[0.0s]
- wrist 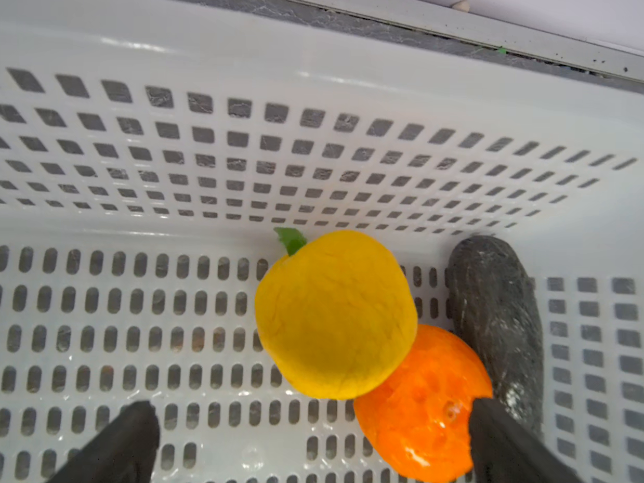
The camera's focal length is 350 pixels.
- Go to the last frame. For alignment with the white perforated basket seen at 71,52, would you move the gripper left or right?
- Left
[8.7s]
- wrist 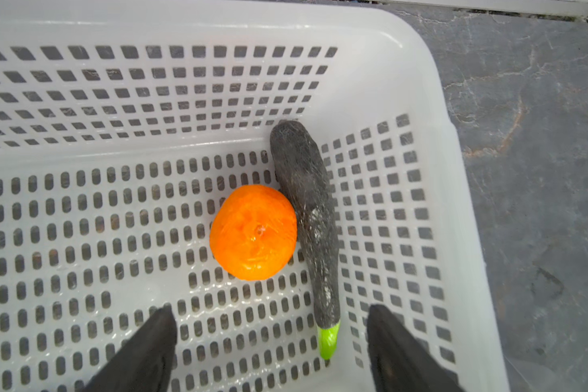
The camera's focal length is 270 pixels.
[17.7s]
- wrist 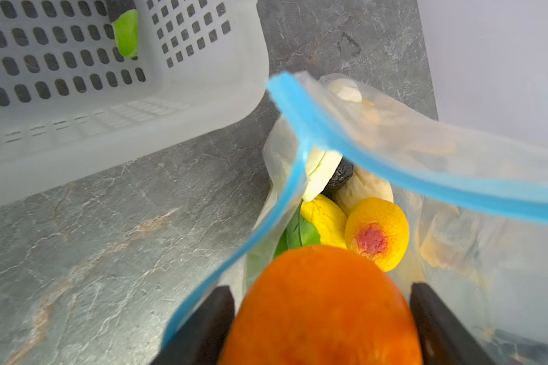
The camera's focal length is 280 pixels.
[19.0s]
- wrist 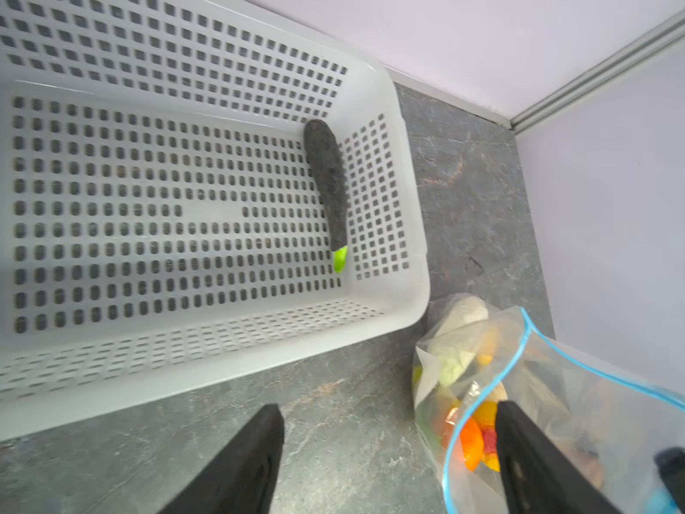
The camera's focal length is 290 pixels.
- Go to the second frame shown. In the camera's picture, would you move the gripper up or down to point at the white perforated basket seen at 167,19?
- Up
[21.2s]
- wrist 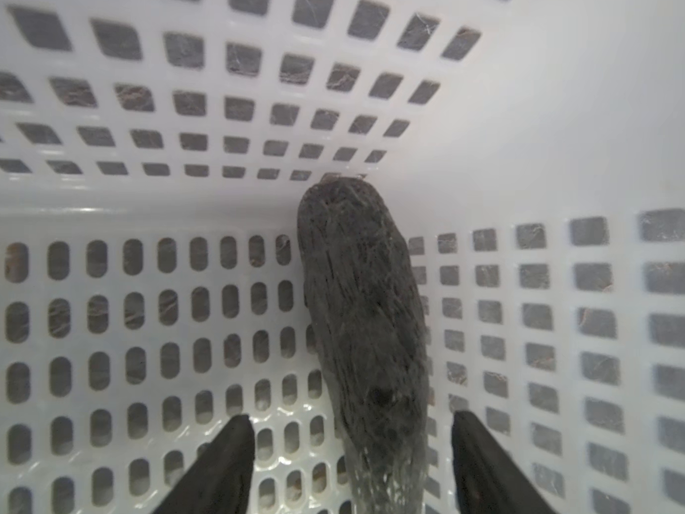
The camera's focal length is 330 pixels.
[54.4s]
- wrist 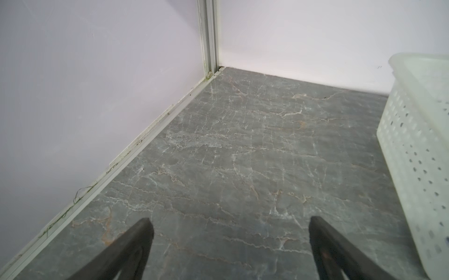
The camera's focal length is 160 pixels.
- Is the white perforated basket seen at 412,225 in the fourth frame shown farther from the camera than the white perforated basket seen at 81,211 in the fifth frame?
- Yes
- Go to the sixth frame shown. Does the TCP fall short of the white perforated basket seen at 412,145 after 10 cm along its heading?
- No
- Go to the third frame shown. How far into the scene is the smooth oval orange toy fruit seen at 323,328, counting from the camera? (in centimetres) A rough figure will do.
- 7 cm
